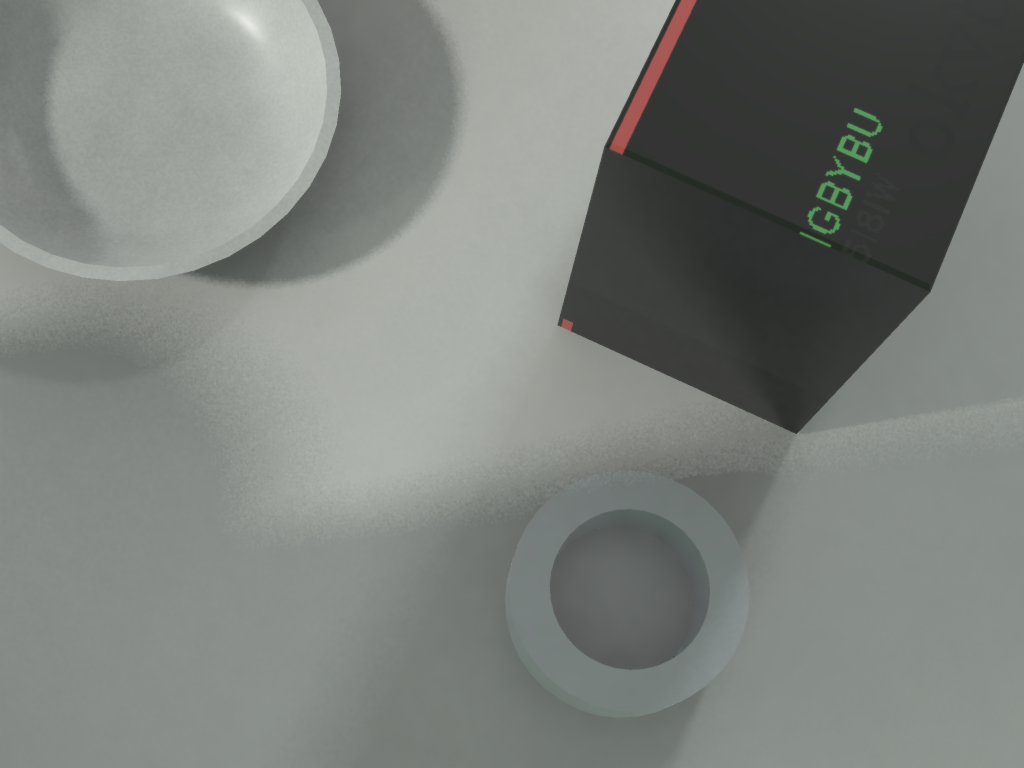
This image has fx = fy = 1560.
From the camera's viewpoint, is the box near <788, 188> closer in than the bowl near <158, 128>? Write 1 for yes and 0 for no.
1
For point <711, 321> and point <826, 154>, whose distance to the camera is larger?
I think point <711, 321>.
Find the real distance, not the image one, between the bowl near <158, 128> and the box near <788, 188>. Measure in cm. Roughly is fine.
16 cm
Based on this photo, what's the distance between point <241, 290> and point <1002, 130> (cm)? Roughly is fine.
18 cm
